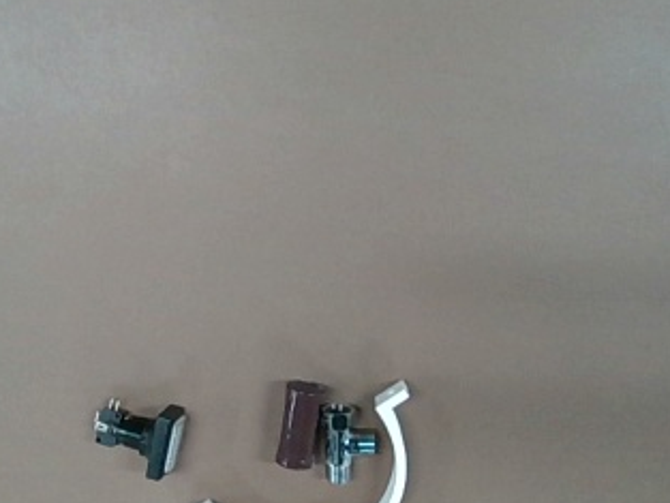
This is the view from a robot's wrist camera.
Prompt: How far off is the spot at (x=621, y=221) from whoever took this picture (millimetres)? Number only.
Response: 617

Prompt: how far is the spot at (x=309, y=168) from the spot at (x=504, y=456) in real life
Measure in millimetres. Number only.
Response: 263

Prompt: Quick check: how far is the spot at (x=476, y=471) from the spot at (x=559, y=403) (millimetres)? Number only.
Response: 81

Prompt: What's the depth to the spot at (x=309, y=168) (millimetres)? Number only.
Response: 600

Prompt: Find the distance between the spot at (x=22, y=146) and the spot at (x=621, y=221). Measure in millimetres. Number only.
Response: 433

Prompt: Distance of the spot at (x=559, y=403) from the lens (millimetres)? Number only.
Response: 632

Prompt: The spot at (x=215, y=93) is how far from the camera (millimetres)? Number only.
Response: 589

